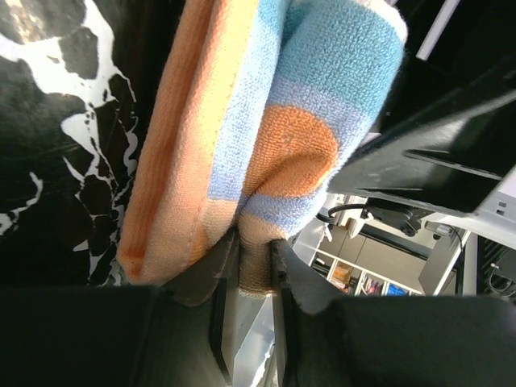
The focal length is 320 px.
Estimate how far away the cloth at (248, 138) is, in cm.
11.2
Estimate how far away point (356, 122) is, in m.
0.107
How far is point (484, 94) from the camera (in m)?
0.117
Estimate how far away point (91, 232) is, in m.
0.089
